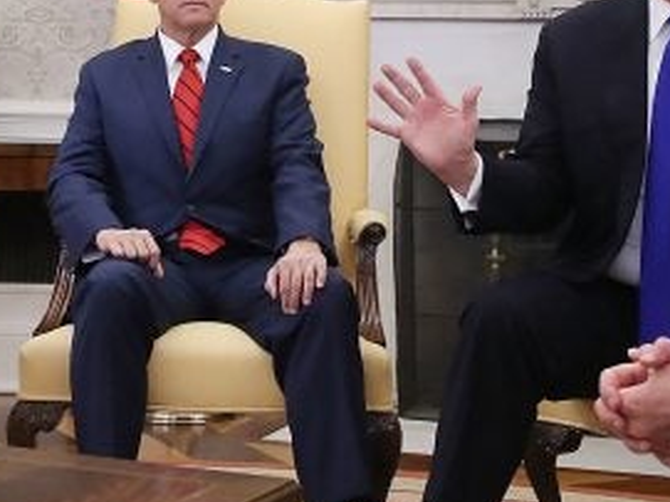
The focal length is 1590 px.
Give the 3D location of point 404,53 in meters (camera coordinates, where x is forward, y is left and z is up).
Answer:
(4.96, -0.22, 0.62)

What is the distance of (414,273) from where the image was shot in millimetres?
4991

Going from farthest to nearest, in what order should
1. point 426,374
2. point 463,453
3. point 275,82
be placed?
point 426,374 → point 275,82 → point 463,453

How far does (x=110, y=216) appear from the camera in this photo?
3393 mm

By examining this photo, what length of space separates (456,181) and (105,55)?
3.84 ft

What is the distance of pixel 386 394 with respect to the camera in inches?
129

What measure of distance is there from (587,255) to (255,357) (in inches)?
26.8

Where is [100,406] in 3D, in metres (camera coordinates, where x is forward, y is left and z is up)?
(3.10, 0.45, -0.30)

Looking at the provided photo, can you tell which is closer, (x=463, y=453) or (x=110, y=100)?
(x=463, y=453)

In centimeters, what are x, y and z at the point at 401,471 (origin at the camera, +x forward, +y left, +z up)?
(446, -19, -61)

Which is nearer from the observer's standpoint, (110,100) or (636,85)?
(636,85)

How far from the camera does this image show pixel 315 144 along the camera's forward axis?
11.8ft

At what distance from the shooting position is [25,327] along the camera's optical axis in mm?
5495

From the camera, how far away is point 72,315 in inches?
130

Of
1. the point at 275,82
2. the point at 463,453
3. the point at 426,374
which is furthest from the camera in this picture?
the point at 426,374

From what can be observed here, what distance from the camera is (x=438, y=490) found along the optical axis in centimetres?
276

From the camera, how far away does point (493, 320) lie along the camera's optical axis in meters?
2.84

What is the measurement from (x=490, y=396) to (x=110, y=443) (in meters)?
0.78

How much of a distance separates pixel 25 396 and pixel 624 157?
129 cm

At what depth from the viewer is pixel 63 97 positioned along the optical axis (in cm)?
541

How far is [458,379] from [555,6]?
2298 millimetres

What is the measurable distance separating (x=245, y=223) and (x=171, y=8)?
54 centimetres
